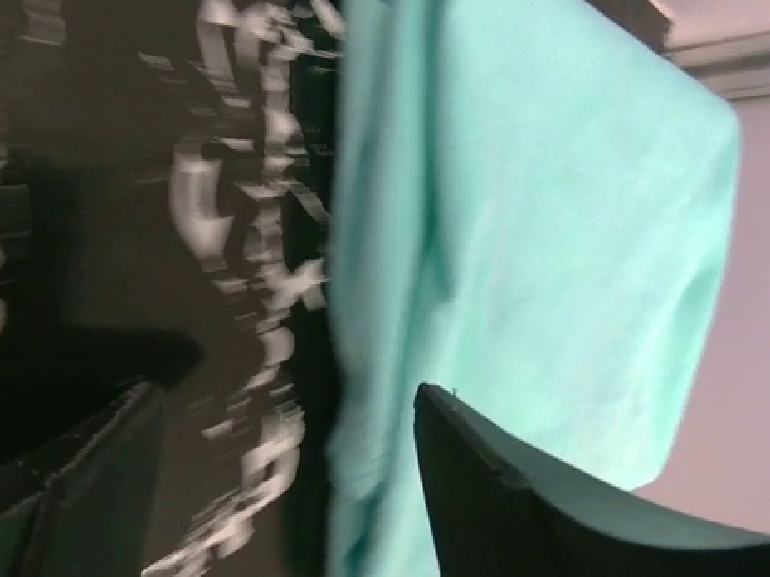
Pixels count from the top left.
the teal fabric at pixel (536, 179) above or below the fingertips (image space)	above
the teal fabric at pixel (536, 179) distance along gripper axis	8.5 cm
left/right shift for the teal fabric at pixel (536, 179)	right by 8.0 cm
